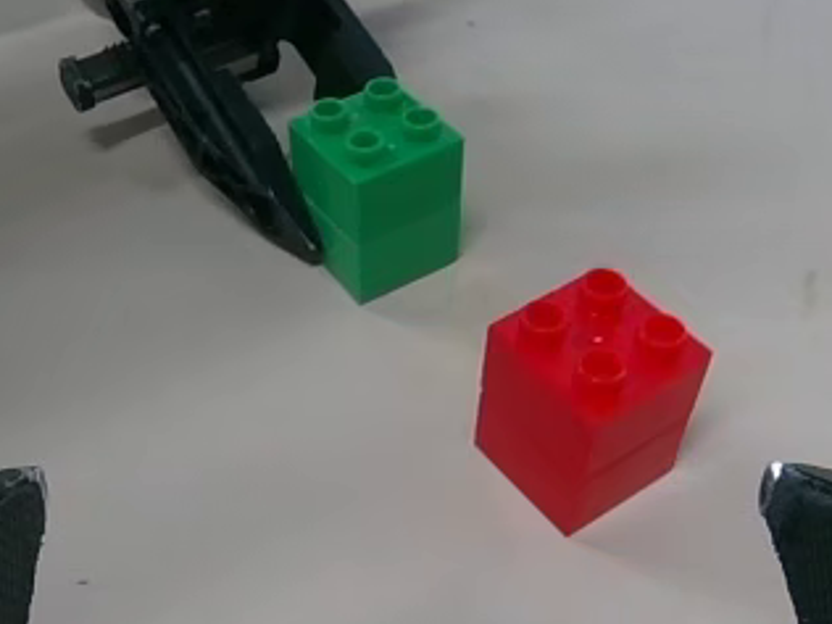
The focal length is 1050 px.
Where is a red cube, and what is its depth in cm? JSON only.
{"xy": [596, 396], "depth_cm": 18.8}
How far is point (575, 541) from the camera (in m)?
0.208
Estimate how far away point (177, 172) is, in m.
0.293
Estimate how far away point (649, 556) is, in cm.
20.4
